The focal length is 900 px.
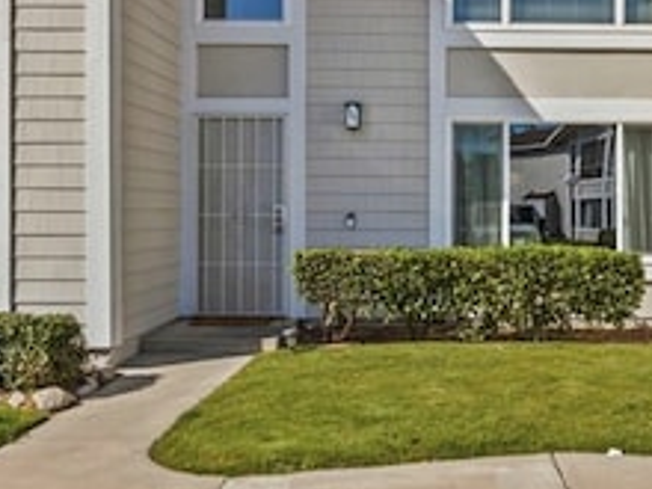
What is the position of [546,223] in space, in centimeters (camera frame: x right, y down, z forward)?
(258, -24, 1017)

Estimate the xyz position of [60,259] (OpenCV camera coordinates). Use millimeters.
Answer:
(-2363, 115, 8546)

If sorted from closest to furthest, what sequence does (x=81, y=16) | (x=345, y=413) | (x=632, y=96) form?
(x=345, y=413) → (x=81, y=16) → (x=632, y=96)

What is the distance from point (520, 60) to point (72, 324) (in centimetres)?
557

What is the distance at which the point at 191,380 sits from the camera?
26.4 feet

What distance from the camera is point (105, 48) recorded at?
8.38 m

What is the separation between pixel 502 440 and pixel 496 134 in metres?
5.26

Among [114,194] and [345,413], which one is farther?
[114,194]

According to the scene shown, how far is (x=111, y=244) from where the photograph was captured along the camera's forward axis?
27.9ft

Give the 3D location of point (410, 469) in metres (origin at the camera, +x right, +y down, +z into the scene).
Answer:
(0.51, 1.30, 5.27)

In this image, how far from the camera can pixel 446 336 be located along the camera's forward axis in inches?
365

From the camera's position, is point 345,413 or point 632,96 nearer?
point 345,413

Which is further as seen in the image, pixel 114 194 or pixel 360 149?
pixel 360 149

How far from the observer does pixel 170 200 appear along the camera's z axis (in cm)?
1017

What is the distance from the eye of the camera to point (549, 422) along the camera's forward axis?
5.95 meters

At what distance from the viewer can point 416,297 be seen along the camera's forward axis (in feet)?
30.1

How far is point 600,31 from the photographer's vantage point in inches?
388

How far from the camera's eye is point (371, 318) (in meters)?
9.67

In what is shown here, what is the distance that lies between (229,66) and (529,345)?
15.3 feet

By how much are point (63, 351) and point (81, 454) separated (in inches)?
71.8

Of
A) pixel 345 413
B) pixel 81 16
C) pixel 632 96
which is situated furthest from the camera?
pixel 632 96

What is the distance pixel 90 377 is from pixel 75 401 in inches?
20.0

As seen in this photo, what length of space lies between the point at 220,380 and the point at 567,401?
3.04m
